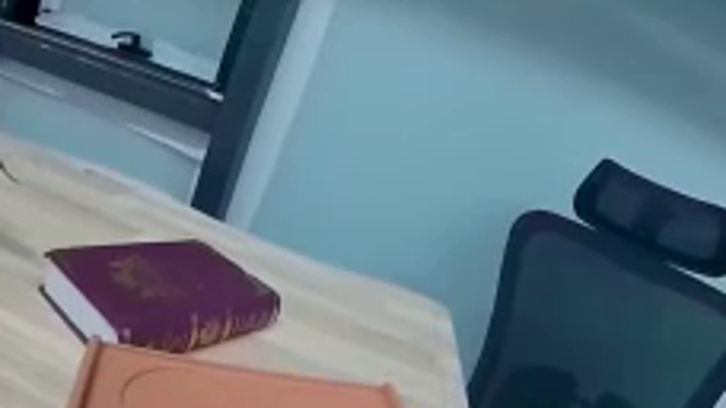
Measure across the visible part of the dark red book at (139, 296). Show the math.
True size ≈ 25.5 cm
Endpoints: (46, 296), (278, 296)
Apparent size = 278 − 46 = 232 px
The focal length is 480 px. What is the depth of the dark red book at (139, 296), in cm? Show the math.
Distance = focal length × true size / apparent size = 480 × 25.5 / 232 = 52.8 cm
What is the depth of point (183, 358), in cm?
34.3
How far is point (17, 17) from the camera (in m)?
1.27
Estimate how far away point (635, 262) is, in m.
0.85
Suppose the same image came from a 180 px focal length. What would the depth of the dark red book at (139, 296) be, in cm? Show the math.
Distance = focal length × true size / apparent size = 180 × 25.5 / 232 = 19.8 cm
